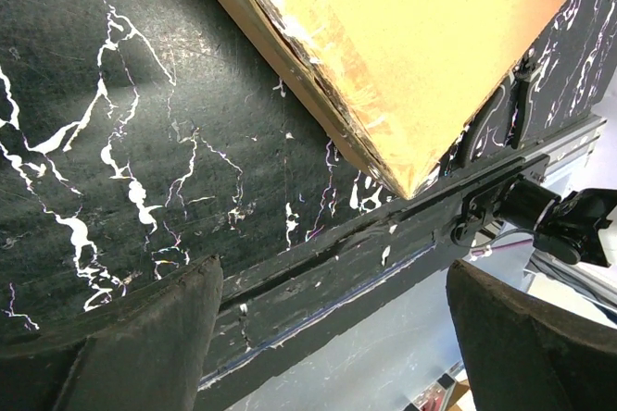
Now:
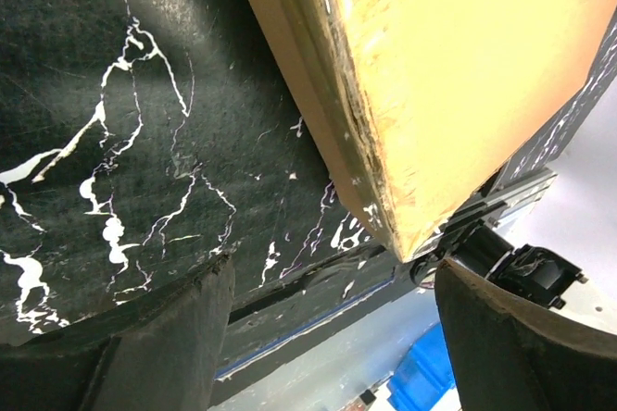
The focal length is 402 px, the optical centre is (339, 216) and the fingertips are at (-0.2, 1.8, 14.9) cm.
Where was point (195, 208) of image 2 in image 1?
[203, 170]
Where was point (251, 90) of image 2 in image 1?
[225, 56]
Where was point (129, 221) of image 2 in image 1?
[148, 184]
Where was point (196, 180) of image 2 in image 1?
[198, 143]
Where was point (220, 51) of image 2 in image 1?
[188, 24]
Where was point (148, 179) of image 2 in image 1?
[155, 144]
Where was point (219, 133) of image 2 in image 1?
[207, 98]
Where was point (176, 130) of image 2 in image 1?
[168, 98]
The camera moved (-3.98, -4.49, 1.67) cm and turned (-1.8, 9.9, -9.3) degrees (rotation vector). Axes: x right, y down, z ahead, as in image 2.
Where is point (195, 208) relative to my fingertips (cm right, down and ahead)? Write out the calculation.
Same point in image 1: (203, 170)
Lens distortion: small
Corrected for the turn = (203, 170) rotated by (1.8, -9.9, 9.3) degrees = (131, 124)
Shift in y = 124 − 208 = -84 px
Pixels from centre = 124 − 216 = -92 px
Depth = (focal length × move down − pixels from centre × move ahead) / shift = (402 × (-4.49) − (-92) × 1.67) / (-84) = (-1804.98 − (-153.64)) / (-84) = -1651.34 / (-84) = 19.7 cm
Right of the camera = (x − centre x) × depth / focal length = (195 − 339) × 19.7 / 402 = -7.1 cm
Down from the camera = (y − centre y) × depth / focal length = (208 − 216) × 19.7 / 402 = -0.4 cm
Offset = (right, down, depth) − fingertips = (-7.1, -0.4, 19.7) − (-0.2, 1.8, 14.9) = (-6.9, -2.2, 4.8) cm
Would the fingertips close on that exact spot? no
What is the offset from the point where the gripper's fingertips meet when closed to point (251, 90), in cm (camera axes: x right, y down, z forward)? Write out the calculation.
Same point in image 1: (225, 56)
Lens distortion: small
Corrected for the turn = (225, 56) rotated by (1.8, -9.9, 9.3) degrees = (175, 7)
Shift in y = 7 − 90 = -83 px
Pixels from centre = 7 − 216 = -209 px
Depth = (focal length × move down − pixels from centre × move ahead) / shift = (402 × (-4.49) − (-209) × 1.67) / (-83) = (-1804.98 − (-349.03)) / (-83) = -1455.95 / (-83) = 17.5 cm
Right of the camera = (x − centre x) × depth / focal length = (251 − 339) × 17.5 / 402 = -3.8 cm
Down from the camera = (y − centre y) × depth / focal length = (90 − 216) × 17.5 / 402 = -5.5 cm
Offset = (right, down, depth) − fingertips = (-3.8, -5.5, 17.5) − (-0.2, 1.8, 14.9) = (-3.6, -7.3, 2.6) cm
Would the fingertips close on that exact spot? no
